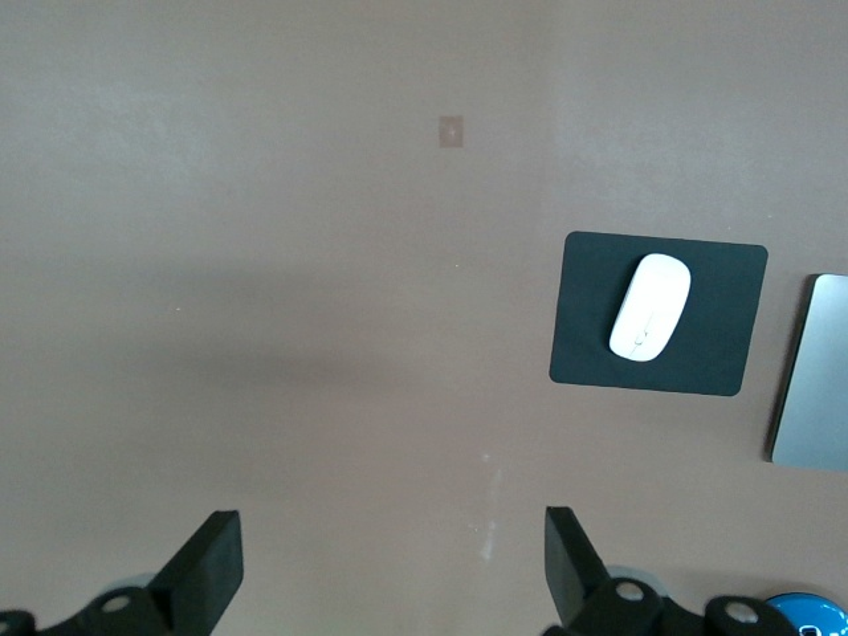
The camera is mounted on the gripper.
Prompt: Determine the physical width of the mouse. (in centimetres) Round it.
Response: In reality, the mouse is 6 centimetres wide.

Prompt: What is the distance between the camera and the mouse? (in centimetres) Round it.
Response: The camera is separated from the mouse by 51 centimetres.

Prompt: Along whichever side is longest, how long is the mouse? (in centimetres) Round it.
Response: Along its longest axis, the mouse measures 11 centimetres.

